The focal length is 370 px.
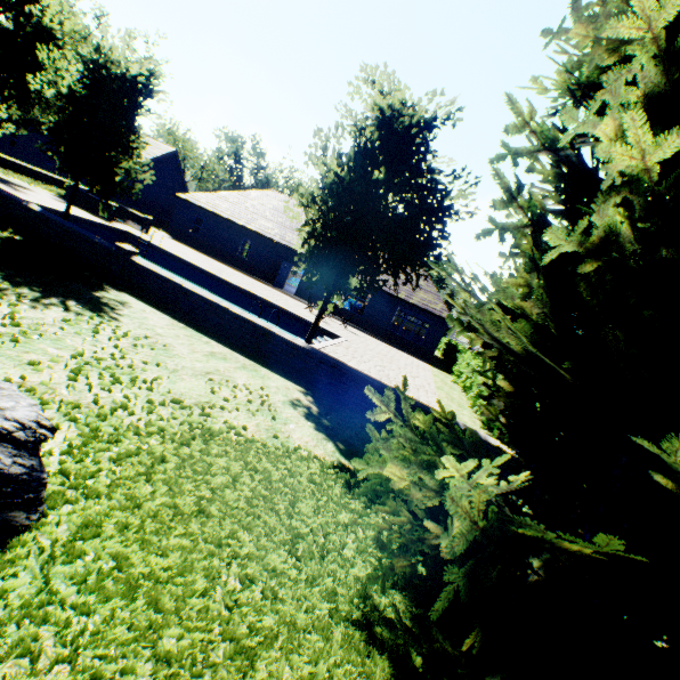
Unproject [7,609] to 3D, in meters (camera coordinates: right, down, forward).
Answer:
(-1.97, 1.59, 2.18)

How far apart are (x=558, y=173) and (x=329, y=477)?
4427mm

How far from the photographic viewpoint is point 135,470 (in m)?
3.62

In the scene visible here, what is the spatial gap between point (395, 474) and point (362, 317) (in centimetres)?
2616

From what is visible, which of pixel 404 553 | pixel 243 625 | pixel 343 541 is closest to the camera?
pixel 243 625

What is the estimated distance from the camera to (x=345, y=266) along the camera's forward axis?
953 cm

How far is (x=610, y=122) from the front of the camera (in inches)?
104

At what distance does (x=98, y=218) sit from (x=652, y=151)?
25.5 m

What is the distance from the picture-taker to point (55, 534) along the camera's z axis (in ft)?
8.70

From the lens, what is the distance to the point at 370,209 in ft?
28.3

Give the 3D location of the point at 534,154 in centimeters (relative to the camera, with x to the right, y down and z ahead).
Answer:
(178, -170, 333)

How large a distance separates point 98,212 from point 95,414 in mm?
23114

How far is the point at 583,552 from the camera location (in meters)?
2.10

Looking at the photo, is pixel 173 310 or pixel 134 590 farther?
pixel 173 310

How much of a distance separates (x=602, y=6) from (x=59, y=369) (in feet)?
22.8

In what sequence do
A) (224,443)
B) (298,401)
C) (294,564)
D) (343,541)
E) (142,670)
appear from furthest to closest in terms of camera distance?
(298,401) → (224,443) → (343,541) → (294,564) → (142,670)

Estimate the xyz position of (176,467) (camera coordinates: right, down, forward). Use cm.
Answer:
(-175, 135, 391)

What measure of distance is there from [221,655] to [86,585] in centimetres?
101

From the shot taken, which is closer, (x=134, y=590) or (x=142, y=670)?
(x=142, y=670)

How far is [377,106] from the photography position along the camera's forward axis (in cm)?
853

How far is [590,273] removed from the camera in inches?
105

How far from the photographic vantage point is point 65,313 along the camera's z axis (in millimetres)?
6521

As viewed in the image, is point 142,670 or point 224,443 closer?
point 142,670
